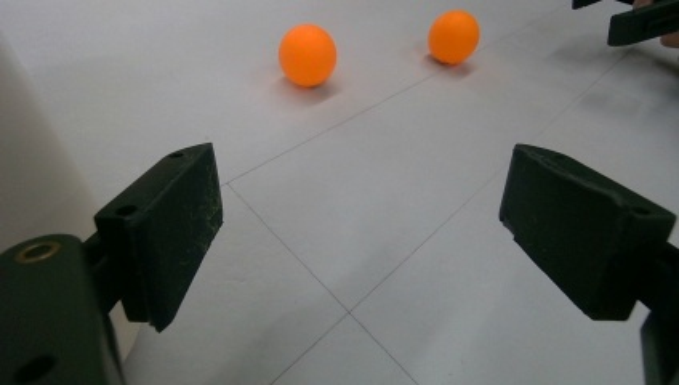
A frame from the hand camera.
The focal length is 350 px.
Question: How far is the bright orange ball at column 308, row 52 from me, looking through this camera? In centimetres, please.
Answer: 22.3

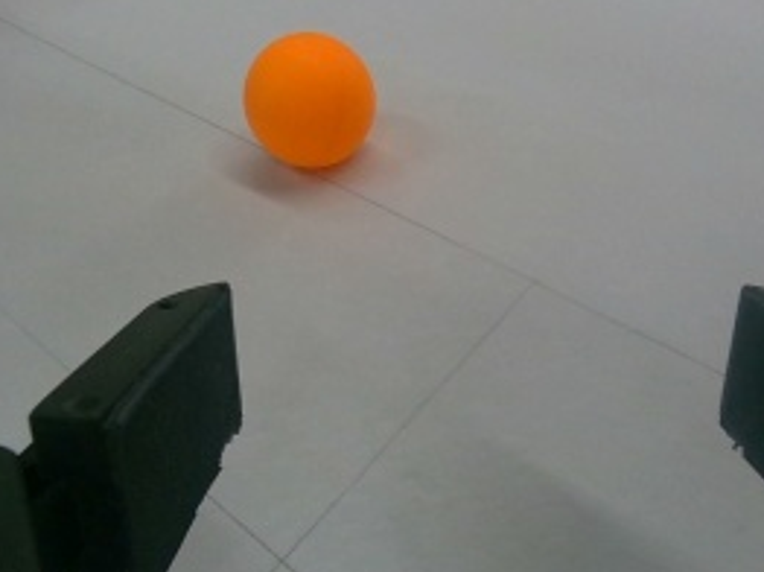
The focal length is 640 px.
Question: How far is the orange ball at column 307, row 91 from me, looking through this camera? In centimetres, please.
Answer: 18.0

